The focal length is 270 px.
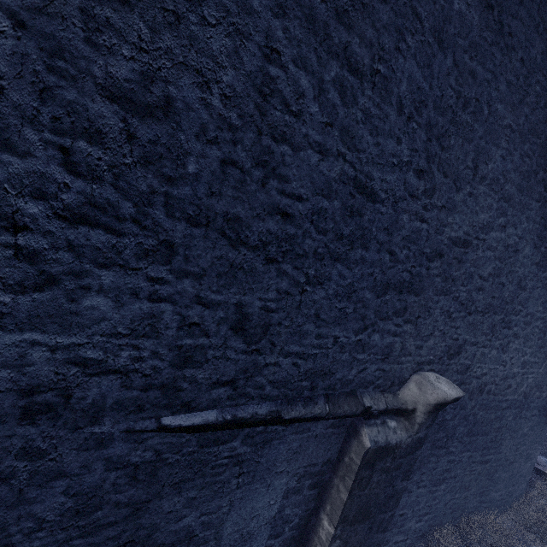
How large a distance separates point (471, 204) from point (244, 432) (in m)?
3.63

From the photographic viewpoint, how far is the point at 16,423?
1575 mm

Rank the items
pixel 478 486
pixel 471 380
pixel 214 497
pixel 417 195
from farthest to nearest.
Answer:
pixel 478 486, pixel 471 380, pixel 417 195, pixel 214 497

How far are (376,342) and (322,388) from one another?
85 cm

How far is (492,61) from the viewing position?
9.57 feet

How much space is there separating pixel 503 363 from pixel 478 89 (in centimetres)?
430

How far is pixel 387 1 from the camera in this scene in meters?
2.12

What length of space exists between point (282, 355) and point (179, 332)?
1.00 metres

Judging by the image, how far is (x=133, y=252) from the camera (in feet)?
5.41

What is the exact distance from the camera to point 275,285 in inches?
88.7

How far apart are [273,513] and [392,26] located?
4.87 meters

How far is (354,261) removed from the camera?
2.67 m

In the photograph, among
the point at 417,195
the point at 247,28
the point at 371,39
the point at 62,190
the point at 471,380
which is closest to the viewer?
the point at 62,190

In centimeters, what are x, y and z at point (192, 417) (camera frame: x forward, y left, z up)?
(216, 64, -114)

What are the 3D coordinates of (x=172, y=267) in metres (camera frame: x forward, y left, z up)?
(1.79, 0.66, 0.04)

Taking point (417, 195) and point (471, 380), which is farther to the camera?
point (471, 380)

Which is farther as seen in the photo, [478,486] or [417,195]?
[478,486]

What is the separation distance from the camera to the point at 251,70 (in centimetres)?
173

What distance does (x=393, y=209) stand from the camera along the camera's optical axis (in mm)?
2775

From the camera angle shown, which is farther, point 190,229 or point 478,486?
point 478,486

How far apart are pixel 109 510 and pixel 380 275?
10.1 feet

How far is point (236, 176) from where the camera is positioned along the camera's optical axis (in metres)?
1.85

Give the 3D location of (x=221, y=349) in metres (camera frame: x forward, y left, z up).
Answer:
(2.15, 0.41, -0.59)
